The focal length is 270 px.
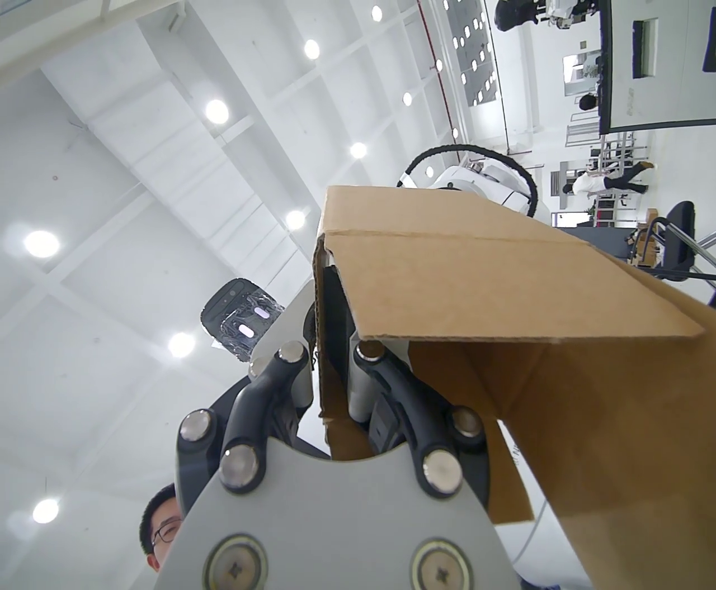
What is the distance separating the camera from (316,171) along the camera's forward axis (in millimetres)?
3682

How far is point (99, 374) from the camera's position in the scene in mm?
3070

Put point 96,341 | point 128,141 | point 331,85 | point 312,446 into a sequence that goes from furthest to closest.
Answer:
point 331,85 → point 96,341 → point 128,141 → point 312,446

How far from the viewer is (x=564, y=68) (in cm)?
474.4

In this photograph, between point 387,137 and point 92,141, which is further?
point 387,137

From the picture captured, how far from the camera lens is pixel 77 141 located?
107.78 inches

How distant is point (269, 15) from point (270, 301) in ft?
14.593

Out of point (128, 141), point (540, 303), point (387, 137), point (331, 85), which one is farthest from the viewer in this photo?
point (387, 137)

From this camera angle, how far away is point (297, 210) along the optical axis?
3819 mm

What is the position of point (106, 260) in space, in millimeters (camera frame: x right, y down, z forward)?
(-2664, -283, 2942)

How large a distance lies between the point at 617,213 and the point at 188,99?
23.500 feet

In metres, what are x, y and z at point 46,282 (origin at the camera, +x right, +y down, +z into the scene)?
(-3.108, -0.031, 2.650)

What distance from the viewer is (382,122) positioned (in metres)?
4.389

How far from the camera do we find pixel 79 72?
7.927 feet

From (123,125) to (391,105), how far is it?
386.7cm

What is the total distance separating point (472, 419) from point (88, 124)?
3962 millimetres

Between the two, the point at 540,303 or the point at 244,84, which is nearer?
the point at 540,303

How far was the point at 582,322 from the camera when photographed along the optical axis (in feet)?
0.262

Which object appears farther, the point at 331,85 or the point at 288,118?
the point at 331,85

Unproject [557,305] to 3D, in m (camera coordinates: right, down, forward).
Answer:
(0.071, 0.007, 0.086)

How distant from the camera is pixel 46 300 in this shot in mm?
2735

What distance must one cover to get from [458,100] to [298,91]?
13.527 feet

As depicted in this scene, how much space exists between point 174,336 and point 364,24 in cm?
549.8
